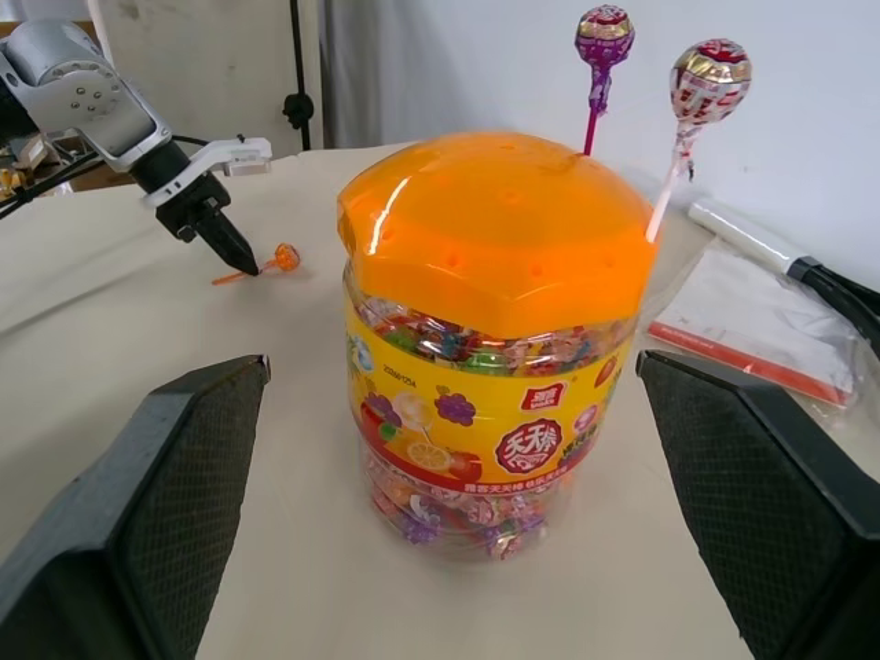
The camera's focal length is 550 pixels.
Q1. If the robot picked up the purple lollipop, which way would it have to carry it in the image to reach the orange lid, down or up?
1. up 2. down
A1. 2

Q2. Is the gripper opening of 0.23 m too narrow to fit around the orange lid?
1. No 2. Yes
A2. 1

